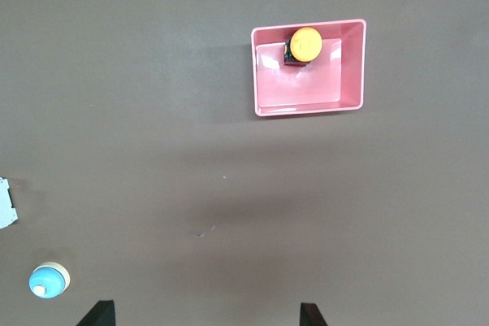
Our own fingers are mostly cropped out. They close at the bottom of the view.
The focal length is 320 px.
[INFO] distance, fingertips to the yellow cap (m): 0.35
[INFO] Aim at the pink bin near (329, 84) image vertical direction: up
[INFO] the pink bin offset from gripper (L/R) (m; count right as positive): +0.16
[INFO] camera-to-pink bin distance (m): 0.48
